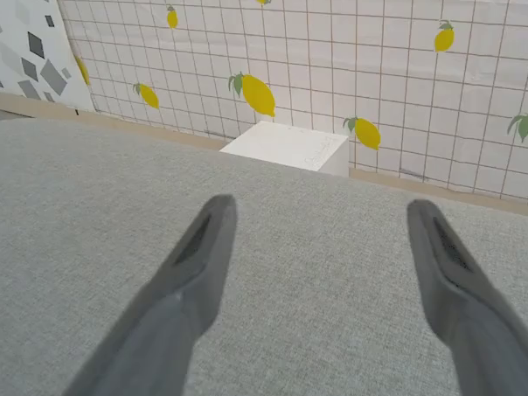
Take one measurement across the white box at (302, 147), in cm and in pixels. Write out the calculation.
Actual size: about 23.5 cm
Edge pixels: (239, 136), (348, 156)
Size in pixels = sqrt((348 - 239)^2 + (156 - 136)^2) = 111 px
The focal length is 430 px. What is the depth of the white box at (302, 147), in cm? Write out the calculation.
Distance = focal length * actual size / size in pixels = 430 * 23.5 / 111 = 91.0 cm
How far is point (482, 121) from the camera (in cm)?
75.2
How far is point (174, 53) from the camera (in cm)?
99.8
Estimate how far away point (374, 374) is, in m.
0.189
